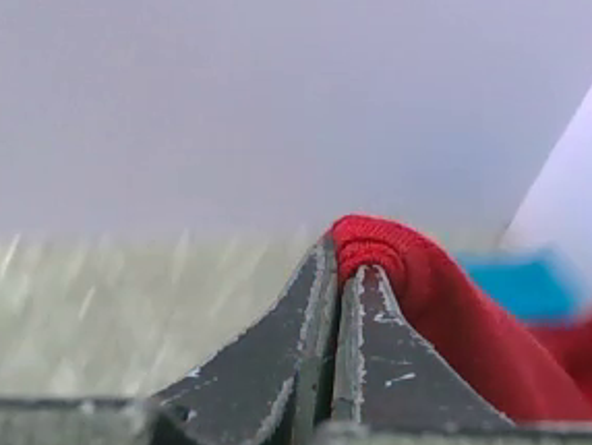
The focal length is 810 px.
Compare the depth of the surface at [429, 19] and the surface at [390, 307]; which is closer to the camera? the surface at [390, 307]
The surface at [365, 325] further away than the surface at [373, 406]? yes
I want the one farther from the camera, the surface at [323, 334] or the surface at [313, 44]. the surface at [313, 44]
